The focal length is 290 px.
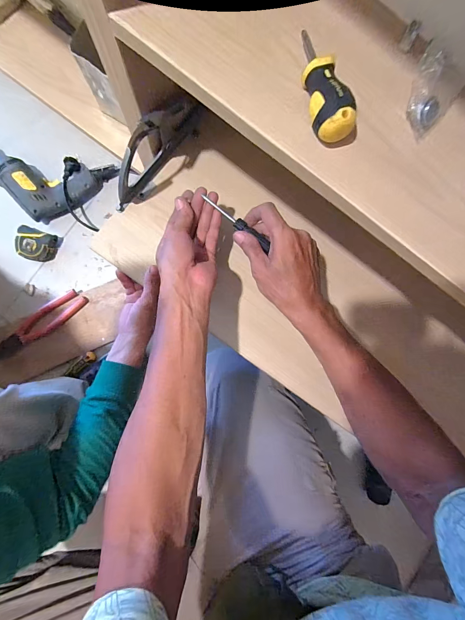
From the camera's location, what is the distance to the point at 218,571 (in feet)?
1.347

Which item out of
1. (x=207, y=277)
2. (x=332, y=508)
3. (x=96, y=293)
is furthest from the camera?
(x=96, y=293)

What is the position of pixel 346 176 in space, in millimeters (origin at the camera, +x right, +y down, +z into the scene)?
(103, -121, 265)

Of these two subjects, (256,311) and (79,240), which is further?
(79,240)

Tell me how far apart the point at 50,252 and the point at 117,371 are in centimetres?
40.2

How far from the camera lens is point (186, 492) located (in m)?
0.290

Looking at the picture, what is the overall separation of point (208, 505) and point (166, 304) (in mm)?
354

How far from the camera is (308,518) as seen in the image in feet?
1.437

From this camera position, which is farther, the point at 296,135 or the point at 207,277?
the point at 207,277

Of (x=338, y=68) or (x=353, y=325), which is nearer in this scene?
(x=338, y=68)

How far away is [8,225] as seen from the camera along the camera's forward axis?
0.709 metres

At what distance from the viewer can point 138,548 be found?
0.250 metres

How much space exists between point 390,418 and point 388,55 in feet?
1.190

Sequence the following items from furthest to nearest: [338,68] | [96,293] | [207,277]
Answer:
[96,293], [207,277], [338,68]

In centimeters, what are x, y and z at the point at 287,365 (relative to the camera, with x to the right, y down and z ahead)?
(9.1, 9.1, 48.1)

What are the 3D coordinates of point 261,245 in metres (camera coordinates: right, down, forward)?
(0.039, -0.088, 0.399)

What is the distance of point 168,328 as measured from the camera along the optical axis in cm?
33.2

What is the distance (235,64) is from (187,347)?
0.275 meters

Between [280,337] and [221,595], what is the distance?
0.359 m

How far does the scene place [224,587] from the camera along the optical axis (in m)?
0.393

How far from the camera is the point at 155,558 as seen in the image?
247 millimetres

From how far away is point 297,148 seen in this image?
10.39 inches

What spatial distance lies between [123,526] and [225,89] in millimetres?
402
